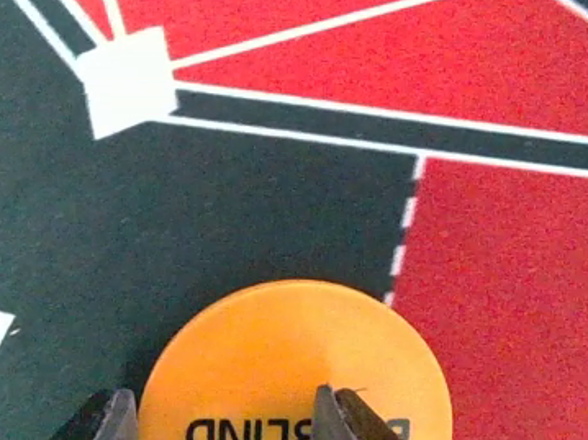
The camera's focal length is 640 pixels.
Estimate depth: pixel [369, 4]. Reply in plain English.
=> Approximately 9cm.
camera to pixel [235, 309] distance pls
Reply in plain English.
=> It's roughly 9cm from the lens.
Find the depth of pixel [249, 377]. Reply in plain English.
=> Around 10cm.
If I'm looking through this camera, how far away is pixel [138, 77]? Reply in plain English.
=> Pixel [138, 77] sits about 9cm away.
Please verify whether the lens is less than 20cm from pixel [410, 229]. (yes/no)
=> Yes.
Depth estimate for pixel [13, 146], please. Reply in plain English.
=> It's 9cm away.
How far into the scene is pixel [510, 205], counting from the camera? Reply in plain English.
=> It's 10cm away.
